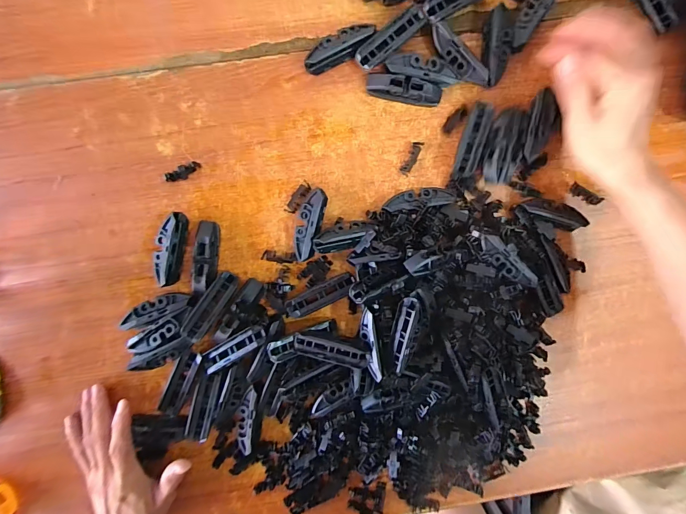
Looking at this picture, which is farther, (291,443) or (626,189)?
(291,443)

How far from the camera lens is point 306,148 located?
0.353 m

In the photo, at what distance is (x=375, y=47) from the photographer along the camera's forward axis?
13.13 inches

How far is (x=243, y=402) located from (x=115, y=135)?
28.9cm

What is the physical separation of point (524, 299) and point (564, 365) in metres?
0.111

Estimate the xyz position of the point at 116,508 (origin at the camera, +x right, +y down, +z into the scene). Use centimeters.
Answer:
(-21.9, 24.3, 34.4)

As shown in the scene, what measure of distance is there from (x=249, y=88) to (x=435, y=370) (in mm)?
333

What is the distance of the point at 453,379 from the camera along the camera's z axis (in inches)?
14.21

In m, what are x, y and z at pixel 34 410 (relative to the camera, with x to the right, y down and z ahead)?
(-0.324, 0.161, 0.374)

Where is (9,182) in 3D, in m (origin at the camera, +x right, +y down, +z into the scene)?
(-0.317, -0.071, 0.340)

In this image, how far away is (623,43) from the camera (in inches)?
11.00

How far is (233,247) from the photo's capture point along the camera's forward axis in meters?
0.359

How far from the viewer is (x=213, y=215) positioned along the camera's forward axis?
1.162 ft

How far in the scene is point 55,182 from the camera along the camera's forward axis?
0.348 m

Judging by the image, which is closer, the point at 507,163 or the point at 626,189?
the point at 626,189

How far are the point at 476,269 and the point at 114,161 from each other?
364mm

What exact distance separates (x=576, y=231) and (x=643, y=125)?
0.408 feet

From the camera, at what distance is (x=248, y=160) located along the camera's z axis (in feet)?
1.145

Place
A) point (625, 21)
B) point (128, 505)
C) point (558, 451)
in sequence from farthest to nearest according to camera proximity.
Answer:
point (558, 451) → point (128, 505) → point (625, 21)

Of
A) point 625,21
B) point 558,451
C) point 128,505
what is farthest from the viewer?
point 558,451

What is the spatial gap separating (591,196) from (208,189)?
38.9cm

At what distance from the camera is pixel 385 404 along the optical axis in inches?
14.27
